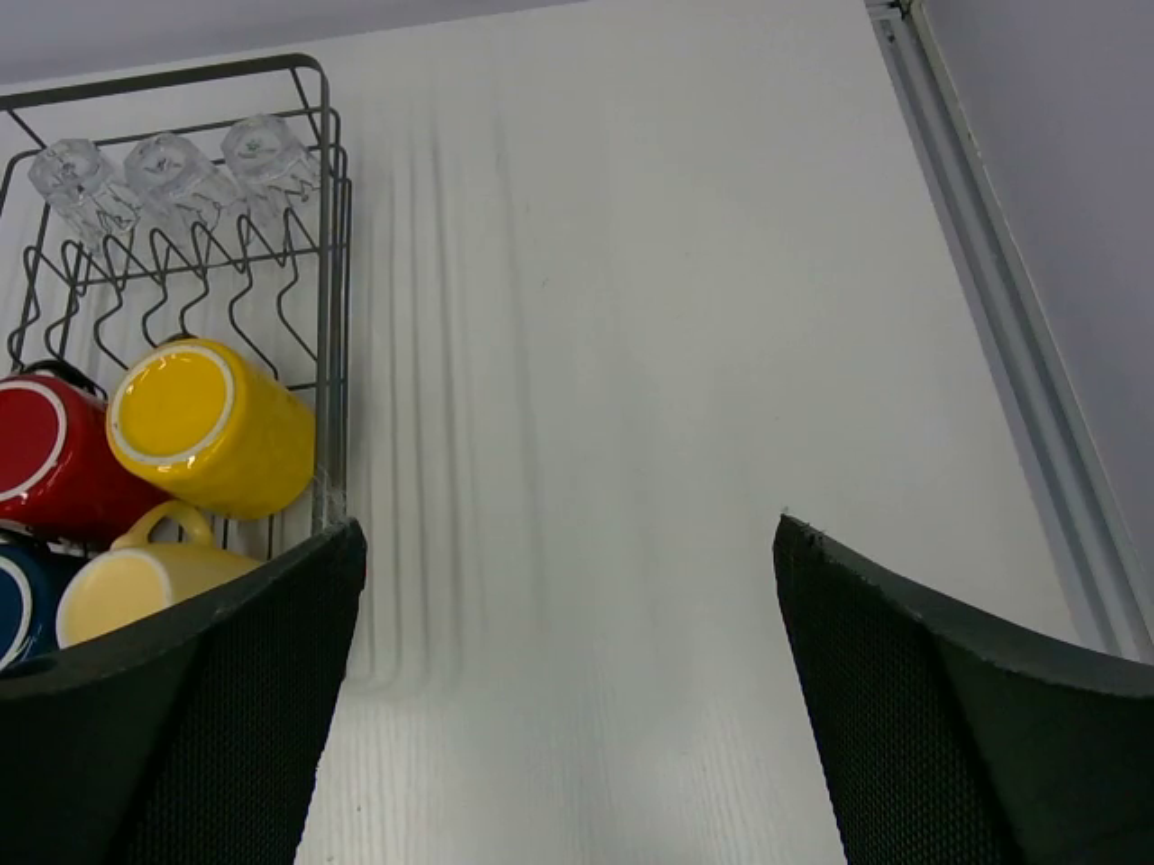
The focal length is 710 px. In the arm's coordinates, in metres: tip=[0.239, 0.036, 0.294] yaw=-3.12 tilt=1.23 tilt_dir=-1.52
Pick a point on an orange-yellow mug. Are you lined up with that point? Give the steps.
Orange-yellow mug: at (208, 429)
Spot straight below the gripper: (612, 642)
Error right in the picture ≈ -0.203 m
Error up in the picture ≈ 0.100 m
Picture right, in the arm's axes = (cos(yaw), sin(yaw)) = (cos(-3.12), sin(-3.12)) = (-1.000, -0.022)
Picture up, in the arm's axes = (-sin(yaw), cos(yaw)) = (0.022, -1.000)
Move = error right × picture right + error up × picture up = -0.203 × (-1.000, -0.022) + 0.100 × (0.022, -1.000) = (0.205, -0.096) m
Goal = tip + move = (0.239, 0.036) + (0.205, -0.096) = (0.444, -0.060) m
Distance to move = √(0.205² + (-0.096)²) = 0.226 m
Lined up (within 0.02 m)? 0.226 ≥ 0.02, so no
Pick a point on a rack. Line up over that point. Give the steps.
Rack: at (336, 271)
Spot straight below the gripper: (612, 642)
Error right in the picture ≈ -0.190 m
Error up in the picture ≈ 0.256 m
Picture right, in the arm's axes = (cos(yaw), sin(yaw)) = (cos(-3.12), sin(-3.12)) = (-1.000, -0.022)
Picture up, in the arm's axes = (-sin(yaw), cos(yaw)) = (0.022, -1.000)
Move = error right × picture right + error up × picture up = -0.190 × (-1.000, -0.022) + 0.256 × (0.022, -1.000) = (0.196, -0.252) m
Goal = tip + move = (0.239, 0.036) + (0.196, -0.252) = (0.435, -0.216) m
Distance to move = √(0.196² + (-0.252)²) = 0.319 m
Lined up already (within 0.02 m)? 0.319 ≥ 0.02, so no
